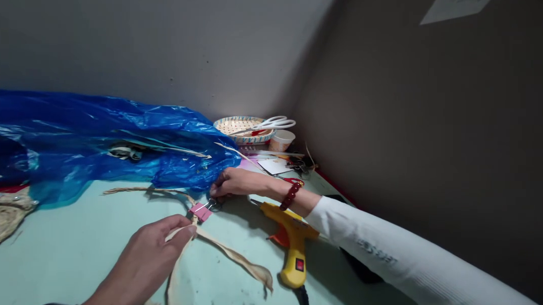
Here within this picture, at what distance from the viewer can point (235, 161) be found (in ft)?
0.999

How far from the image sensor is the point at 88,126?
0.797 ft

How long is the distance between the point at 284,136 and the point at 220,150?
0.183 m

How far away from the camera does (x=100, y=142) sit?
25.8cm

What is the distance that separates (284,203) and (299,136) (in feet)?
1.146

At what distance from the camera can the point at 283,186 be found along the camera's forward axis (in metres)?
0.218

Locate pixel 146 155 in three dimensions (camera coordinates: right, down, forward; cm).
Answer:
(-31.7, 1.2, 36.0)

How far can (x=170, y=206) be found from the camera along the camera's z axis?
0.838 ft

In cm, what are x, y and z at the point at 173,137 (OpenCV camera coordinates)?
(-24.6, -4.9, 36.1)

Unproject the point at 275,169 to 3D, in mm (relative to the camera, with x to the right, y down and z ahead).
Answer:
(9, 56, 411)

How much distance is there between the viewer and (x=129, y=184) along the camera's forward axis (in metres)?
0.263

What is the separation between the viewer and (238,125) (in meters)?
0.480

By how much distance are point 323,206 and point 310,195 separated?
0.065ft

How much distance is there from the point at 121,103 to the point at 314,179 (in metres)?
0.474

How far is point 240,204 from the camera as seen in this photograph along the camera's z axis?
296mm

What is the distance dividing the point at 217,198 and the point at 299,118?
377 millimetres

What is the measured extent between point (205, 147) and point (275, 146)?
19.6 centimetres

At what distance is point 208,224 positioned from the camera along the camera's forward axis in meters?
0.251
